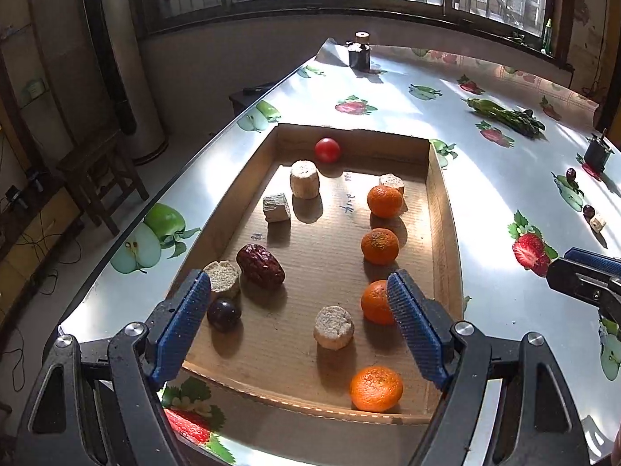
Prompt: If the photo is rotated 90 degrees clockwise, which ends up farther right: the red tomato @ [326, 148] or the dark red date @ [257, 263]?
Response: The red tomato.

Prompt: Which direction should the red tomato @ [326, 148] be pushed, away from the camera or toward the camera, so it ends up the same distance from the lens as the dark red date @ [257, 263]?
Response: Toward the camera.

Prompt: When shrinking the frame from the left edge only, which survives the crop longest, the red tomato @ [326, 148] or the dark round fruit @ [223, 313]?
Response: The red tomato.

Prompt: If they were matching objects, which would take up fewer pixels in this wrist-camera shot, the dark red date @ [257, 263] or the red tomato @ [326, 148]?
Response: The red tomato.

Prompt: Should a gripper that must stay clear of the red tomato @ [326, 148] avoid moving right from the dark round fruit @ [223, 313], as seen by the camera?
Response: Yes.

